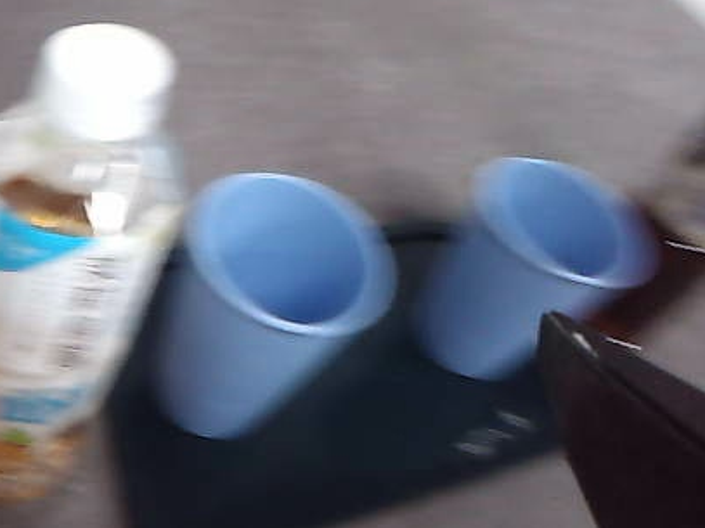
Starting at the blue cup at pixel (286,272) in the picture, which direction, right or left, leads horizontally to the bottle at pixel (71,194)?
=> left
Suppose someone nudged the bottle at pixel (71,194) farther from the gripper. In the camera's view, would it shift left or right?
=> left
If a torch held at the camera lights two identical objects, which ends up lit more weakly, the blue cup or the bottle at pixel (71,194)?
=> the blue cup
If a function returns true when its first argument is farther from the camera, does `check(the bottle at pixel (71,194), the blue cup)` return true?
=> no
